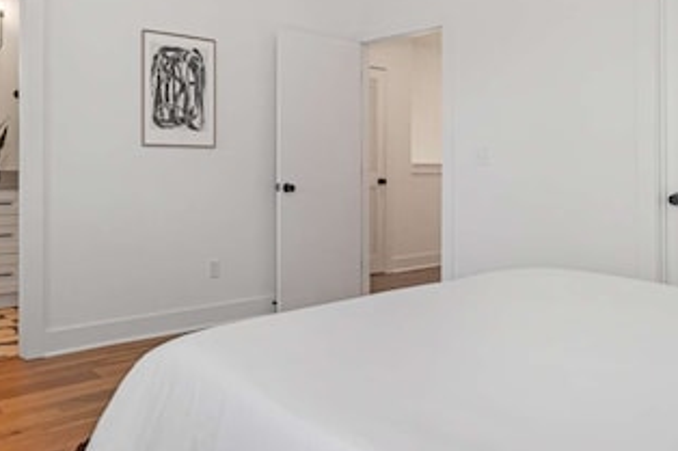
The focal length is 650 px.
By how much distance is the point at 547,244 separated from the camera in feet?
11.7

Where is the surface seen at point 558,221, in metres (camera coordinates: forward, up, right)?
(3.50, 0.04, 1.14)

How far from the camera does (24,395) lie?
281 centimetres

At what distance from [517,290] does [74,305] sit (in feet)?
7.79

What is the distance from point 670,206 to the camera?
313 cm

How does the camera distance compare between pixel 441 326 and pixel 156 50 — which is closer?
pixel 441 326

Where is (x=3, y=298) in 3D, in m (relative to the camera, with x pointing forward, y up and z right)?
(4.47, -0.50, -2.33)

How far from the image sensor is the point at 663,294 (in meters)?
2.17

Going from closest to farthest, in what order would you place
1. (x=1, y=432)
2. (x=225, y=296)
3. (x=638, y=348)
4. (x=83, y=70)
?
1. (x=638, y=348)
2. (x=1, y=432)
3. (x=83, y=70)
4. (x=225, y=296)

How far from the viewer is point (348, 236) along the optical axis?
4658 mm

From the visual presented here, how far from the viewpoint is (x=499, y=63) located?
12.2 feet

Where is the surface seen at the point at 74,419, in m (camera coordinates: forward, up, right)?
(2.58, -0.75, -1.04)

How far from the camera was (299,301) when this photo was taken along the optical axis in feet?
14.4

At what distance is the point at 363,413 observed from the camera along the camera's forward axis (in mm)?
1146

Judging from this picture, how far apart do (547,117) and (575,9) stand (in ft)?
1.89

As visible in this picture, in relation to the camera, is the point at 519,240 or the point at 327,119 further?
the point at 327,119

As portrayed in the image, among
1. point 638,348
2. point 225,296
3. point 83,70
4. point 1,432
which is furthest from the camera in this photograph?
point 225,296

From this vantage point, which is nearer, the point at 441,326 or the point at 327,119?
the point at 441,326

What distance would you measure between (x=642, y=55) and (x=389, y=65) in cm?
325

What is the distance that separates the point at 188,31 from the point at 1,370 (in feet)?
6.87

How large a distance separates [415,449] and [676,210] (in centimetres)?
260

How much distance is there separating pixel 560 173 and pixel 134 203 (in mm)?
2336

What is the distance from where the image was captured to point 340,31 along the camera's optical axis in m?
4.55
